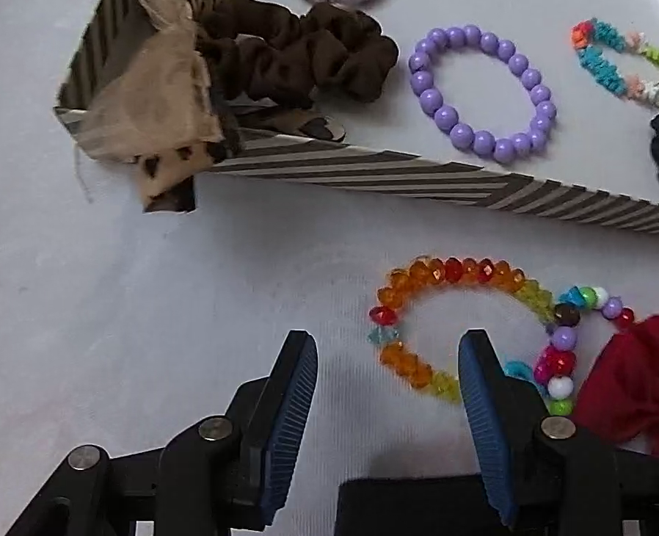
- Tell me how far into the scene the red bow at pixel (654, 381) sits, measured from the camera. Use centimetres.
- ~13.5 cm.
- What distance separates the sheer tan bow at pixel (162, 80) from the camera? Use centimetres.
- ~10.6 cm.
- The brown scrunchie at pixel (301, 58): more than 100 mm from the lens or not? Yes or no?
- Yes.
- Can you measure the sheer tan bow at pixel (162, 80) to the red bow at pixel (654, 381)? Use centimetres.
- ~19.4 cm.
